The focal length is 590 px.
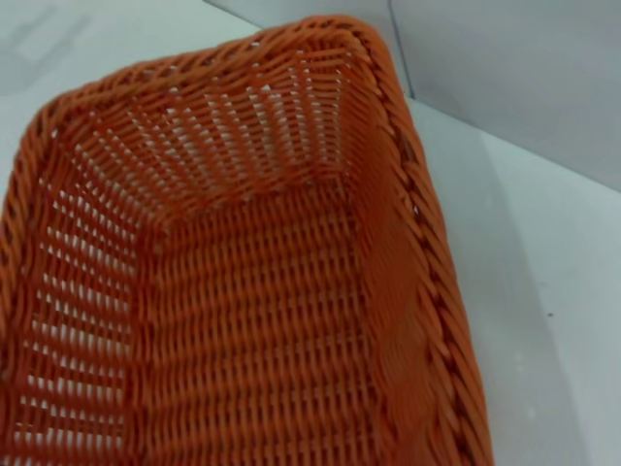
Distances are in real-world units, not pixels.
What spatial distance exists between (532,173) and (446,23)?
0.10 meters

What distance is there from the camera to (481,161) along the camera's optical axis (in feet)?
1.11

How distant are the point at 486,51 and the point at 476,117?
0.181ft

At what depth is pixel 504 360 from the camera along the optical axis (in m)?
0.28

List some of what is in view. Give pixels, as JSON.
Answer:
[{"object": "empty basket", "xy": [253, 290]}]

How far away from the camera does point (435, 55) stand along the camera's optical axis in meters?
0.32

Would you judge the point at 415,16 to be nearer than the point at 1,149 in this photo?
Yes

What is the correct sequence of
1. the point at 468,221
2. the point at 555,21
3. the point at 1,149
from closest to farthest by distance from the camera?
the point at 555,21 < the point at 468,221 < the point at 1,149

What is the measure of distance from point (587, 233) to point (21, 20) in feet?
1.79

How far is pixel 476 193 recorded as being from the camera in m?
0.33

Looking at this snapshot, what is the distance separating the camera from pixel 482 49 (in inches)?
11.30

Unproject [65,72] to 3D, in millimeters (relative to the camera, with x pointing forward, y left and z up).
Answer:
(510, 216, 139)

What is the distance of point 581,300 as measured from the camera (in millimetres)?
286

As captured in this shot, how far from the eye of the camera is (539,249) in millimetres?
305

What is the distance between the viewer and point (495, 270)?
0.31 m

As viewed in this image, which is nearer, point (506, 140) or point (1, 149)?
point (506, 140)

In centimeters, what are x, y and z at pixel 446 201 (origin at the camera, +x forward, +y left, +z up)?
(33.5, -7.4, 1.9)
